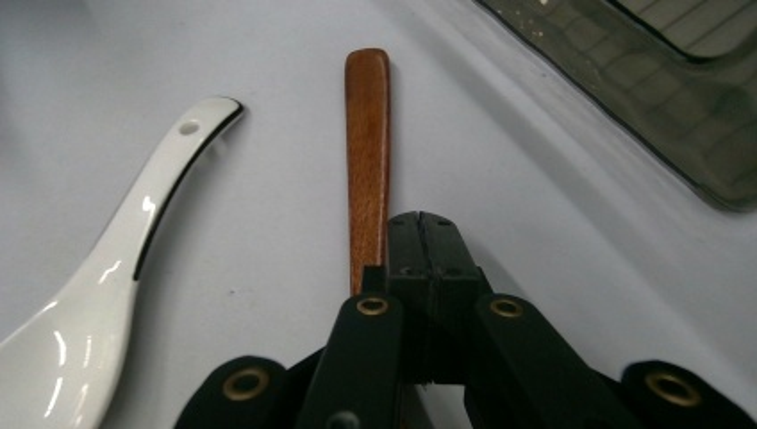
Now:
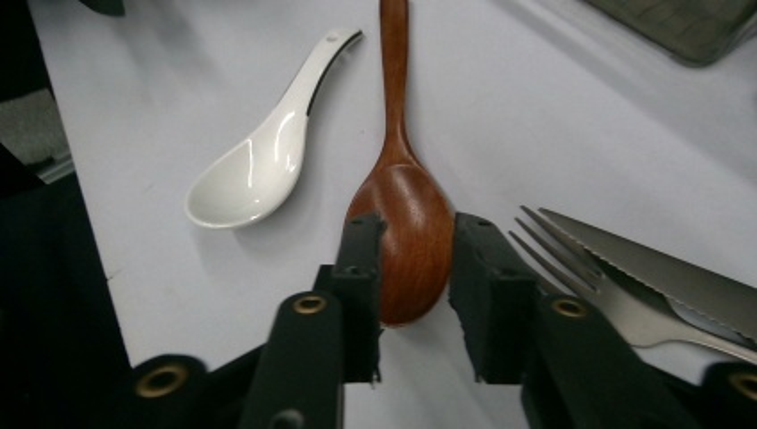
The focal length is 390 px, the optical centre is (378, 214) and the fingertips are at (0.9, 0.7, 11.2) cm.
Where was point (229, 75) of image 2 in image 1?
[42, 167]
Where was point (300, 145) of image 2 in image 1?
[120, 331]
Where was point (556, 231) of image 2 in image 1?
out of view
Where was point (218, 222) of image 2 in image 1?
out of view
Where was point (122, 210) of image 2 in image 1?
out of view
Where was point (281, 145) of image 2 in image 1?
[90, 327]
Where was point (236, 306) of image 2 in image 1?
out of view
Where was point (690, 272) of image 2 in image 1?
out of view
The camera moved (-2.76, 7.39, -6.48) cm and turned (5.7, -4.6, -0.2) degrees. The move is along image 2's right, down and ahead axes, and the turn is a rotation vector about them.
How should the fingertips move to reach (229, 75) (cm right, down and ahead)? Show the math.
Match in image 1: (42, 167)
Lens distortion: small
Corrected for the turn = (42, 167) rotated by (-5.7, 4.6, 0.2) degrees = (95, 207)
Parallax in x = 95 − 229 = -134 px
Pixels from centre = 95 − 378 = -283 px
Depth = (focal length × move right − pixels from centre × move ahead) ÷ parallax = (390 × (-2.76) − (-283) × (-6.48)) ÷ (-134) = (-1076.4 − 1833.84) ÷ (-134) = -2910.24 ÷ (-134) = 21.7 cm
Right of the camera = (x − centre x) × depth ÷ focal length = (229 − 378) × 21.7 ÷ 390 = -8.3 cm
Down from the camera = (y − centre y) × depth ÷ focal length = (75 − 214) × 21.7 ÷ 390 = -7.7 cm
From the fingertips = (right, down, depth) − fingertips = (-8.3, -7.7, 21.7) − (0.9, 0.7, 11.2) = (-9.2, -8.4, 10.5) cm
Is that point where the fingertips would close? no
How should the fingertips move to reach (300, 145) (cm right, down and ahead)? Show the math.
Match in image 1: (120, 331)
Lens distortion: small
Corrected for the turn = (120, 331) rotated by (-5.7, 4.6, 0.2) degrees = (155, 367)
Parallax in y = 367 − 145 = 222 px
Pixels from centre = 367 − 214 = 153 px
Depth = (focal length × move down − pixels from centre × move ahead) ÷ parallax = (390 × 7.39 − 153 × (-6.48)) ÷ 222 = (2882.1 − (-991.44)) ÷ 222 = 3873.54 ÷ 222 = 17.4 cm
Right of the camera = (x − centre x) × depth ÷ focal length = (300 − 378) × 17.4 ÷ 390 = -3.5 cm
Down from the camera = (y − centre y) × depth ÷ focal length = (145 − 214) × 17.4 ÷ 390 = -3.1 cm
From the fingertips = (right, down, depth) − fingertips = (-3.5, -3.1, 17.4) − (0.9, 0.7, 11.2) = (-4.4, -3.8, 6.2) cm
Is that point where the fingertips would close? no
